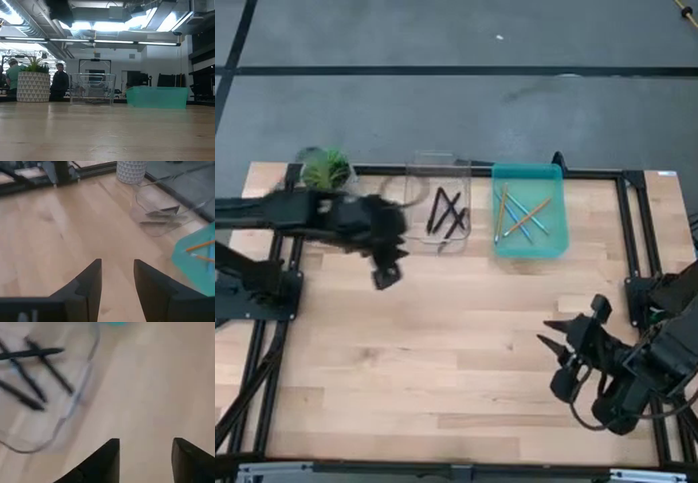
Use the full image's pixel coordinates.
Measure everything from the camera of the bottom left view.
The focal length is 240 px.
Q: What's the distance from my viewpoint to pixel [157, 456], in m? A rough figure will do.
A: ~0.32 metres
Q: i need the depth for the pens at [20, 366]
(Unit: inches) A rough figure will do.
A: ~14 inches
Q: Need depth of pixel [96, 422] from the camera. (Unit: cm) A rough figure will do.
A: ~34 centimetres
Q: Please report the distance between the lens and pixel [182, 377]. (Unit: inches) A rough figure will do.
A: ~14 inches
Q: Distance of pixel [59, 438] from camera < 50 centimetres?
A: Yes
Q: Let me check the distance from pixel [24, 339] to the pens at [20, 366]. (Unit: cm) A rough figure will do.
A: ~5 centimetres
